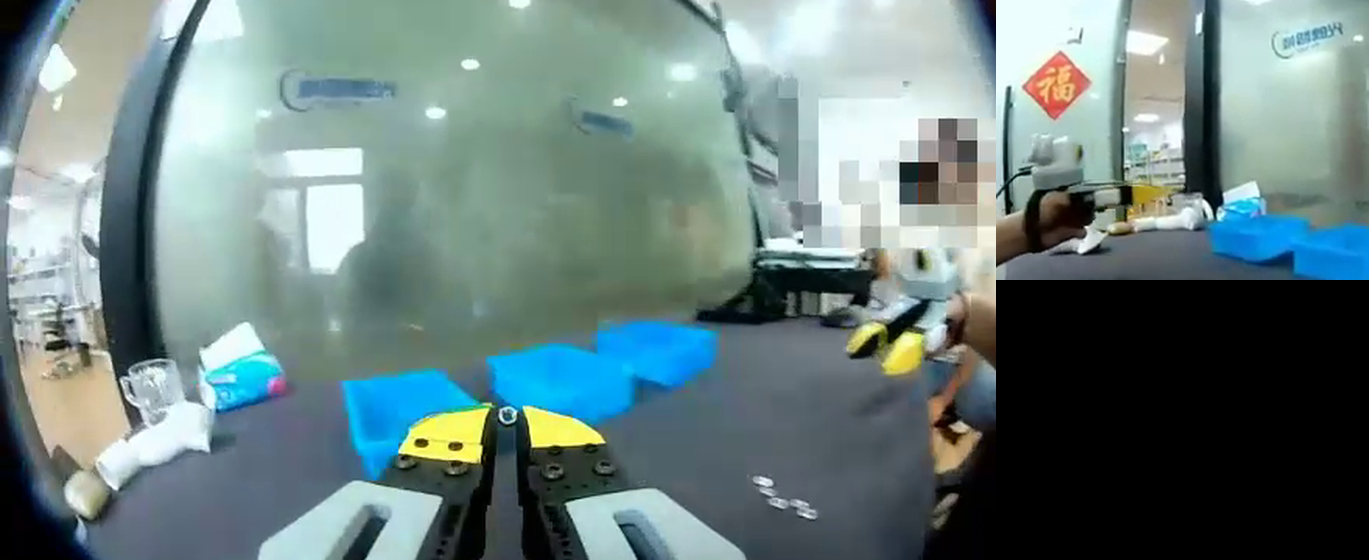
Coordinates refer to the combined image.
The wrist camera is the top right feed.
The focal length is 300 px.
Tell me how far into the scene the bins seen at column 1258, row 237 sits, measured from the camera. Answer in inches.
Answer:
around 17.2 inches
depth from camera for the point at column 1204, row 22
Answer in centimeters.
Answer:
around 111.5 centimeters
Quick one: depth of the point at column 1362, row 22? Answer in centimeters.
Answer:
around 61.7 centimeters
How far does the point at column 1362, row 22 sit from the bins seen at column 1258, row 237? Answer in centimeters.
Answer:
around 59.0 centimeters
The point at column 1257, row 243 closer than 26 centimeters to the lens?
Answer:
no
